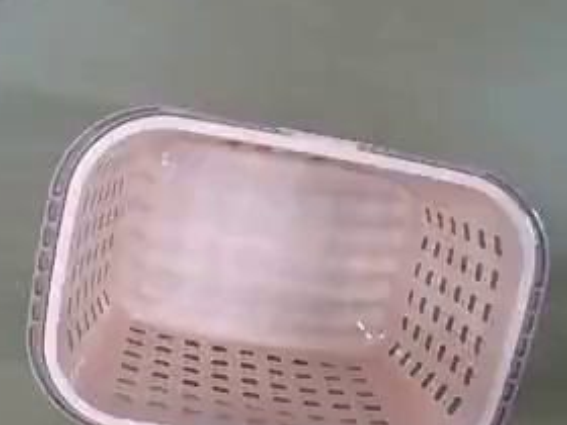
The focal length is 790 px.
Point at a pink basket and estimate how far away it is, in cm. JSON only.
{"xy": [256, 290], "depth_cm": 64.0}
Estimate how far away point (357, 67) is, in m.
0.614
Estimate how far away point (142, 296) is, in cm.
63.5
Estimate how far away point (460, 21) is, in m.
0.611
